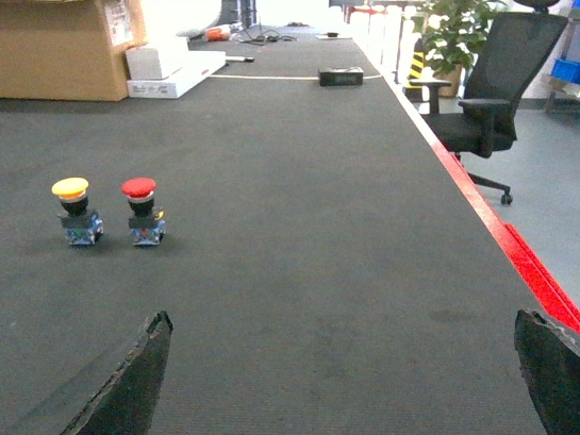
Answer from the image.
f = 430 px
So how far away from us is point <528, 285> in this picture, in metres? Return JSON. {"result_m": 0.463}
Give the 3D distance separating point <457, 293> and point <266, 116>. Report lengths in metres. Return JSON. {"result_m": 0.716}
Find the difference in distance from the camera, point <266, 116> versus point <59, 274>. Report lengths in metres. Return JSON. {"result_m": 0.563}
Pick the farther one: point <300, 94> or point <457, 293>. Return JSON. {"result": "point <300, 94>"}
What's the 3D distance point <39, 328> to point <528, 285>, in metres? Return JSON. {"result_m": 0.504}
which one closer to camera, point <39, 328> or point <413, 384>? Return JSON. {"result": "point <413, 384>"}
